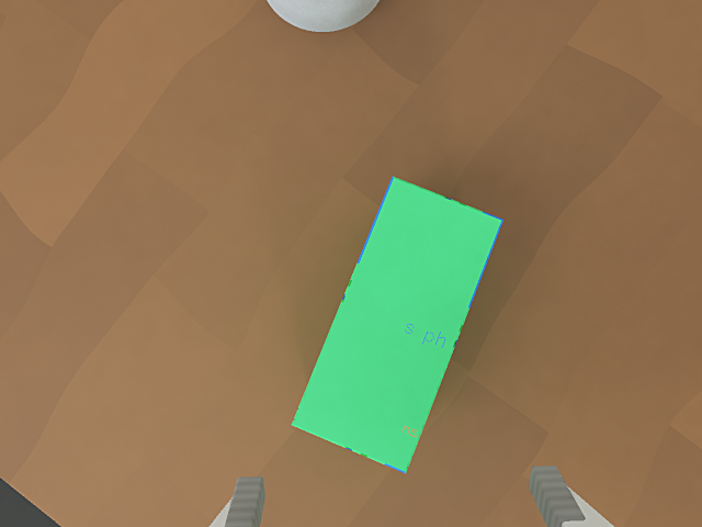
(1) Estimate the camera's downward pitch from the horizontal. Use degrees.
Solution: 85
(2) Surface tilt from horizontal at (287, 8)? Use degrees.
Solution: 83
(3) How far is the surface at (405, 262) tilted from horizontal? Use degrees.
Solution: 0
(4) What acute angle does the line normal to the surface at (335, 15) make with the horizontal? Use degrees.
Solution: 7
